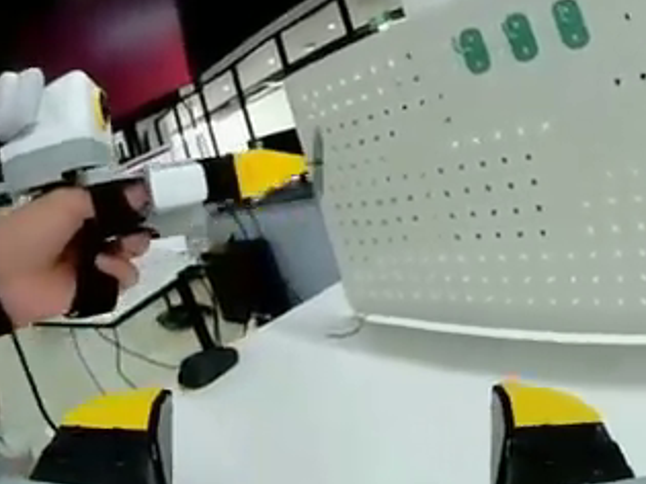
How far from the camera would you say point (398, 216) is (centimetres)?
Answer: roughly 52.1 cm
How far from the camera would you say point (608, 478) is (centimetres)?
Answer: roughly 5.8 cm
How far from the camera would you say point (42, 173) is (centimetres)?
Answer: roughly 20.3 cm
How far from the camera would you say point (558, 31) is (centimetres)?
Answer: roughly 30.1 cm
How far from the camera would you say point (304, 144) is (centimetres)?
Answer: roughly 59.9 cm
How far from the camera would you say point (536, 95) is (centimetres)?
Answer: roughly 34.2 cm
